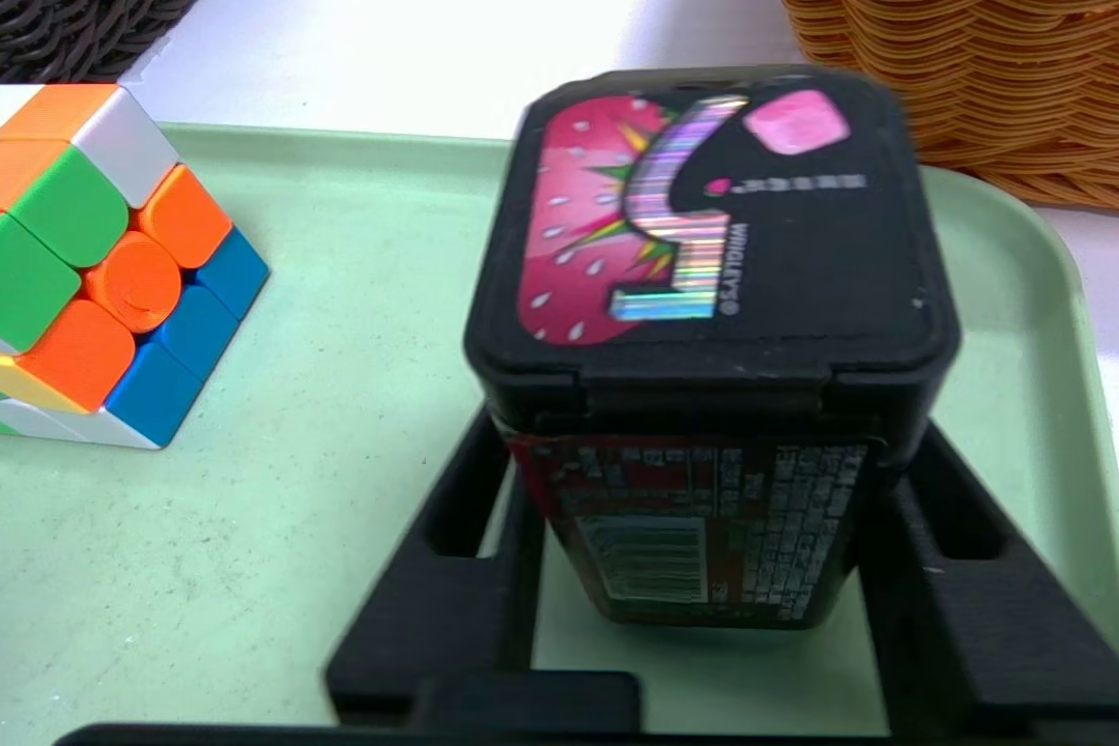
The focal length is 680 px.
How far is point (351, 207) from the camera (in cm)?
20.9
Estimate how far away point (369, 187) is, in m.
0.214
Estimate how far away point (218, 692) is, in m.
0.126
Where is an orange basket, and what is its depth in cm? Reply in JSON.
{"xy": [1106, 105], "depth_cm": 14.4}
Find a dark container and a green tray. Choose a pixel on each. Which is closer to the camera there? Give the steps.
Dark container: at (714, 333), depth: about 6.4 cm
Green tray: at (171, 568), depth: about 14.3 cm
Compare the depths: 6.4 < 14.3
Closer to the camera: dark container
